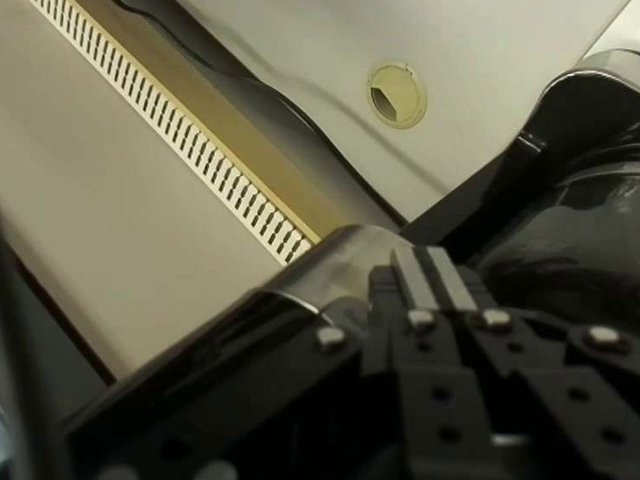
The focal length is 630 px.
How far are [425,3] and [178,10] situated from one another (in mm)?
360

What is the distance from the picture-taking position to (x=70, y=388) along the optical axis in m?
0.494

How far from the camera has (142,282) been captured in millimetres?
583

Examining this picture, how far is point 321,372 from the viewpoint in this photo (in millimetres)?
111

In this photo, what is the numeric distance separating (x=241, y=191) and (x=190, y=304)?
0.130 meters

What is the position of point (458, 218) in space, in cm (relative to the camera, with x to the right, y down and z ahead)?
(6.9, -1.1, 31.9)

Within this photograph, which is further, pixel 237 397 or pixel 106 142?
pixel 106 142

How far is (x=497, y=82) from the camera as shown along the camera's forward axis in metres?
0.563

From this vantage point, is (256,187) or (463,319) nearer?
(463,319)

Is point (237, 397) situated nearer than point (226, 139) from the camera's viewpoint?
Yes

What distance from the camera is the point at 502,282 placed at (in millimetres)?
283

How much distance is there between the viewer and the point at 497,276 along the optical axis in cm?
28.6

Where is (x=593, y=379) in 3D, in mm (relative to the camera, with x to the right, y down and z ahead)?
(44, 23, 104)

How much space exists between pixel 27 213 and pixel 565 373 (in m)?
0.577

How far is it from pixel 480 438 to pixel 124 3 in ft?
2.447

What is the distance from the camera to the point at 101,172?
0.648 m

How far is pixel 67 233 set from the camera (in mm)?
588

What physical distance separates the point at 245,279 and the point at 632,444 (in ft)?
1.804

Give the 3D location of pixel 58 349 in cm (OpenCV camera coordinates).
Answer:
(-21.2, 8.9, 50.9)

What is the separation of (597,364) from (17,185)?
1.963ft

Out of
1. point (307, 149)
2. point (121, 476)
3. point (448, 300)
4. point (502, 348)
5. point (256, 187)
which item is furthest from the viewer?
point (307, 149)

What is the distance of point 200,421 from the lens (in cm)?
9.7

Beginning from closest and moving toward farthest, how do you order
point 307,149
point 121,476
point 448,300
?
point 121,476, point 448,300, point 307,149
